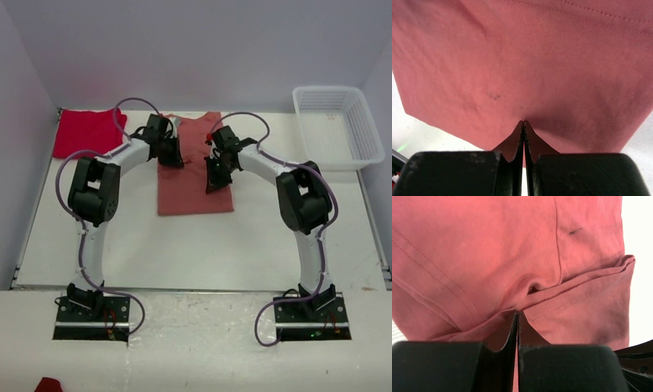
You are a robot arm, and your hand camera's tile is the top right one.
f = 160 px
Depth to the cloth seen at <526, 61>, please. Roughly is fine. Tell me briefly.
It's 12 centimeters away.
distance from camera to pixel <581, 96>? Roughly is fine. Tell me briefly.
It's about 12 centimeters away.
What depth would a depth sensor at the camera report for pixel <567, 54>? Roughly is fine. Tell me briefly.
11 centimeters or so.
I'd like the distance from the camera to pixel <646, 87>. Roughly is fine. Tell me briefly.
Depth: 10 centimeters.
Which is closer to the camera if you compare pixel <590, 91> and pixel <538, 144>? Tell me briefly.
Looks like pixel <538, 144>.
